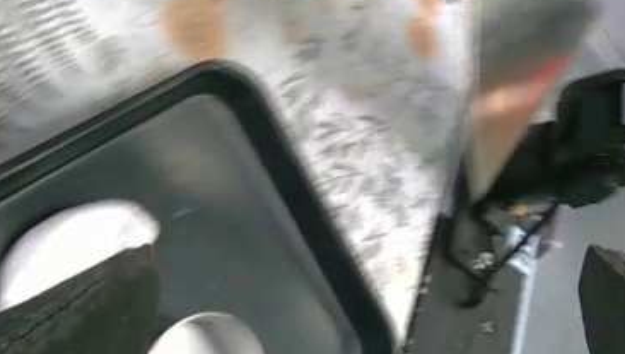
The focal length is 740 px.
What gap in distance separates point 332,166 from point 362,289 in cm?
8.8

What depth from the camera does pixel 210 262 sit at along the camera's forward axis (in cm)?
42.9

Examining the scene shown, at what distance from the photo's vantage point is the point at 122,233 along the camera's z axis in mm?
378

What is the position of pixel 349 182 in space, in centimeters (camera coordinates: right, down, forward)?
(2.7, 0.4, 51.4)

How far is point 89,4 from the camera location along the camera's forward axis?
41.1 cm

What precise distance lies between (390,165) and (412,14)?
0.452 ft

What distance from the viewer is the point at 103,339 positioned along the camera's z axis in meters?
0.123

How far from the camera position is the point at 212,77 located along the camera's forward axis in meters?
0.438

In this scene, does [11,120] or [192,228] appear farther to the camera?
[192,228]

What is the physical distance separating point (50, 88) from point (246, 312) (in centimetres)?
16.4

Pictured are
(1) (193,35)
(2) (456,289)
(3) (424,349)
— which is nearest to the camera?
(1) (193,35)

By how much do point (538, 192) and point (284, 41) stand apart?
23.2 cm

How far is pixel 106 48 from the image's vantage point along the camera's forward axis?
41.3 centimetres

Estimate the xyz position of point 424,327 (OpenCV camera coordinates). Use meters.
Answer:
(0.083, 0.110, 0.535)

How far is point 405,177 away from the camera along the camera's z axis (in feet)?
1.825

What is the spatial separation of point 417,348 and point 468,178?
154 millimetres

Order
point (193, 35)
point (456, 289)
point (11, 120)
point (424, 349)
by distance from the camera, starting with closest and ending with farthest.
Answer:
1. point (11, 120)
2. point (193, 35)
3. point (424, 349)
4. point (456, 289)

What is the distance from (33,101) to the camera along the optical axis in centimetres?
37.9

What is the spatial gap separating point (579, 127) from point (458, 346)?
188 mm

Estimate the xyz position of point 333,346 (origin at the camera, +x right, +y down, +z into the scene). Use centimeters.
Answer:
(1.5, 11.0, 47.8)

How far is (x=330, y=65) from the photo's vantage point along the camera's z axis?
1.722ft

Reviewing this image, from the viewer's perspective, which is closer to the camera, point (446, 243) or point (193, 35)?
point (193, 35)
